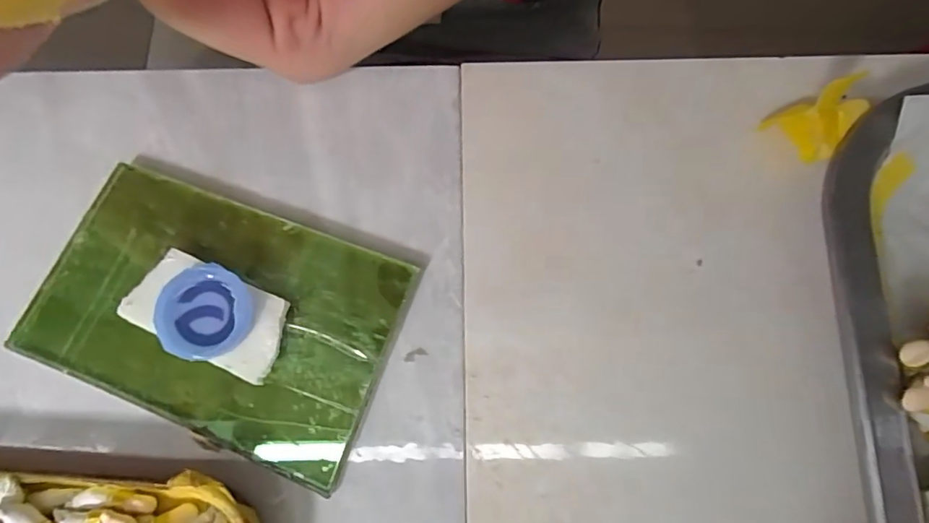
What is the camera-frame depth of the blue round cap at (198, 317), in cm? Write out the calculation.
Edges: (153, 311), (255, 311)
True size parallel to the image plane ~ 3.0 cm
Size in pixels = 255 - 153 = 102 px
Focal length ~ 520 px
Distance = focal length * true size / size in pixels = 520 * 3.0 / 102 = 15.3 cm
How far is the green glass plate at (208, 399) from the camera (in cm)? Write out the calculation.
Edges: (64, 246), (375, 390)
True size parallel to the image plane ~ 10.3 cm
Size in pixels = sqrt((375 - 64)**2 + (390 - 246)**2) = 343 px
Distance = focal length * true size / size in pixels = 520 * 10.3 / 343 = 15.6 cm
